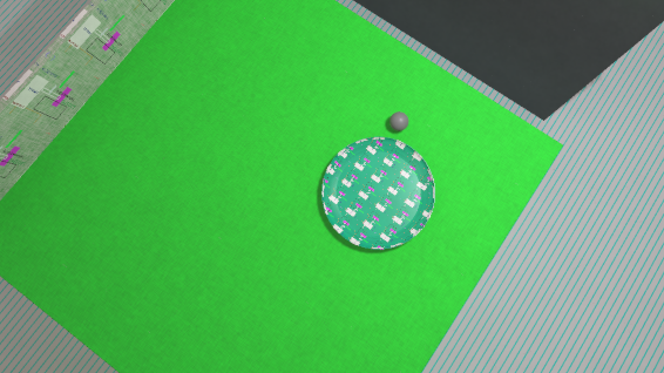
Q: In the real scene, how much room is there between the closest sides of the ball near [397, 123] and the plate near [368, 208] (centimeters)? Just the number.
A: 2.4
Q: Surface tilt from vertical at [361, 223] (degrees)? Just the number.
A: 90
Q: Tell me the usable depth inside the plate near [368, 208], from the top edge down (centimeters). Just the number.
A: 2.2
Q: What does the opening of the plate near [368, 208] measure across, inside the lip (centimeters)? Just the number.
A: 27.2
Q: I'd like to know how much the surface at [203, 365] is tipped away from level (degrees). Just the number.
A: 0
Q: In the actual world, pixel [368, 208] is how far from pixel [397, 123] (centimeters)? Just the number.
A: 21.9
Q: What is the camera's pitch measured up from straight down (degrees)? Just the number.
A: 10
